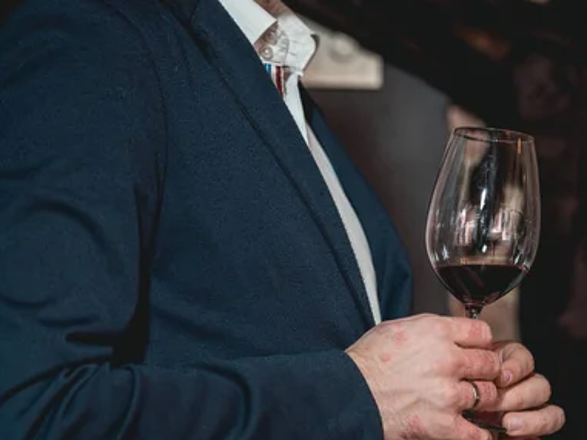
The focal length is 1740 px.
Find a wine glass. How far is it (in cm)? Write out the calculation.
Location: (484, 214)
Endpoints: (472, 317), (495, 128)
Span in the image = sqrt((495 - 472)**2 + (317 - 128)**2) = 190 px
Physical span ~ 14.8 cm
Distance from the camera = focal length * physical span / span in the image = 1740 * 14.8 / 190 = 135.5 cm
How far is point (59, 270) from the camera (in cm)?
115.3
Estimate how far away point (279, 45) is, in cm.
148.0
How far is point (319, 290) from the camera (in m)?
1.302
